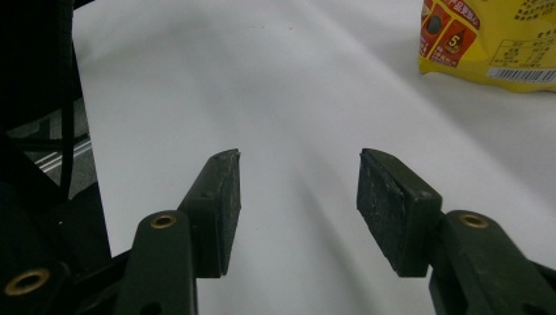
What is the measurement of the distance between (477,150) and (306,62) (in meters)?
0.128

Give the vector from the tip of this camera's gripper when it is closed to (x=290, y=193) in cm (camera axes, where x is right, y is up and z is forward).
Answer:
(-0.1, -1.4, 5.3)

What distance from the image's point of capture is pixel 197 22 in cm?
27.3

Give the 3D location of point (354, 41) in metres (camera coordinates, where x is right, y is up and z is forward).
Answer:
(0.059, 0.089, 0.218)

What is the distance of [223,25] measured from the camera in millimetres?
263

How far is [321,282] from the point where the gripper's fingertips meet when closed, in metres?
0.061

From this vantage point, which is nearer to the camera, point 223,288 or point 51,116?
point 223,288

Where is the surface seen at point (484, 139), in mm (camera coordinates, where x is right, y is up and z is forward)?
(115, 10, 157)

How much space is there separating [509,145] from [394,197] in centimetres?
12.2

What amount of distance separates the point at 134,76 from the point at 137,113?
0.046 meters

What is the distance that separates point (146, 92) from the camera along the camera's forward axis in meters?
0.238

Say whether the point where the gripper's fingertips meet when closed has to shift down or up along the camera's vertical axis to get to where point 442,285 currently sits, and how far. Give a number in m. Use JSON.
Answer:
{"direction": "down", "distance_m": 0.023}

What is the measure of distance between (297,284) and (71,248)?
0.182 meters

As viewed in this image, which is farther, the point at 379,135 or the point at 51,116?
the point at 51,116

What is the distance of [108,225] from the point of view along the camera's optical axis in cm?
18.1

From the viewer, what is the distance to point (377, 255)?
138 millimetres

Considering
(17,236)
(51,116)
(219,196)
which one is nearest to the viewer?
(219,196)

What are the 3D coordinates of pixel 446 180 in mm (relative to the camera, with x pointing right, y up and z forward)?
(89, -12, 150)

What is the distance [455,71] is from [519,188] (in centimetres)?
7.5

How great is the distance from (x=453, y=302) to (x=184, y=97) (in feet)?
0.701

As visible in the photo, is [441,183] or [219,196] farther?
[441,183]

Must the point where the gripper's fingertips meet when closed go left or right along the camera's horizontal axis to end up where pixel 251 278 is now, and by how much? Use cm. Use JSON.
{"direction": "left", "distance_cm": 2.2}

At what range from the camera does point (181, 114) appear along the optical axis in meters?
0.217

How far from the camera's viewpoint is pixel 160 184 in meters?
0.188

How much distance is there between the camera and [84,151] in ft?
3.626

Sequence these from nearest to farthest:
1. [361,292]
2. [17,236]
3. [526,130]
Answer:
[361,292] → [526,130] → [17,236]

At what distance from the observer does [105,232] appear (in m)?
0.218
